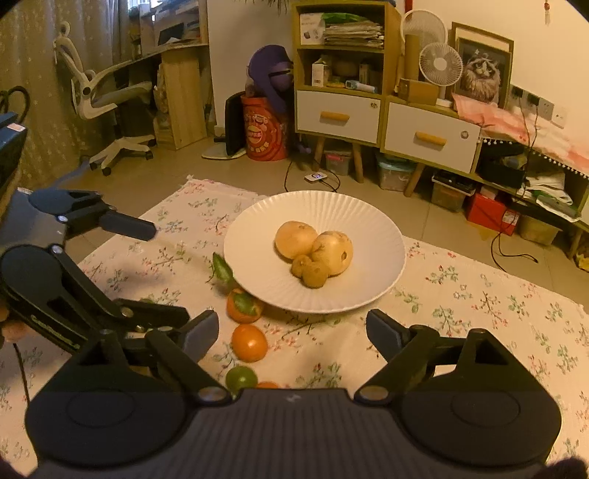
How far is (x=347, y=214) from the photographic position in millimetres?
373

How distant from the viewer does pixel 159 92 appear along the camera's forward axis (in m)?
1.37

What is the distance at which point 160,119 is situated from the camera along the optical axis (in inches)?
61.27

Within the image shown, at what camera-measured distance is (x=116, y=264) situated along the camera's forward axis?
0.34 m

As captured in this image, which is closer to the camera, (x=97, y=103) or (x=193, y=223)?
(x=193, y=223)

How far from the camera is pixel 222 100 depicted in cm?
157.6

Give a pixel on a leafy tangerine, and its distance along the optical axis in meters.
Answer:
(243, 308), 0.260 meters

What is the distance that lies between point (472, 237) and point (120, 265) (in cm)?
109.4

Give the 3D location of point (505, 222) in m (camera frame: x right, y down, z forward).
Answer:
(0.872, -0.114, 0.864)

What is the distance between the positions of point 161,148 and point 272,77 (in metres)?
1.03

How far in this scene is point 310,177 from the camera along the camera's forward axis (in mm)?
1197

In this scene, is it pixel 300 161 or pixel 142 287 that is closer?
pixel 142 287

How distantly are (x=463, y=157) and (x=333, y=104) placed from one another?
55.6 cm

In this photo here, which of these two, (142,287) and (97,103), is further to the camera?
(97,103)

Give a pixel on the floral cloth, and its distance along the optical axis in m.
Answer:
(479, 295), 0.287 m

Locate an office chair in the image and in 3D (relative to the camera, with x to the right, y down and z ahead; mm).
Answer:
[107,96], at (-1149, -957, 1205)

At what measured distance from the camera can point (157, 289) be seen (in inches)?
12.20

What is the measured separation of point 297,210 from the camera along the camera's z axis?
1.256ft

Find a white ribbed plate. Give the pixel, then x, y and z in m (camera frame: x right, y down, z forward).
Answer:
[368,221], at (0.102, -0.039, 0.356)

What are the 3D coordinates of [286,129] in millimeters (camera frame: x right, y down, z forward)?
(-32, -623, 1311)

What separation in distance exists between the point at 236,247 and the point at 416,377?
272 mm
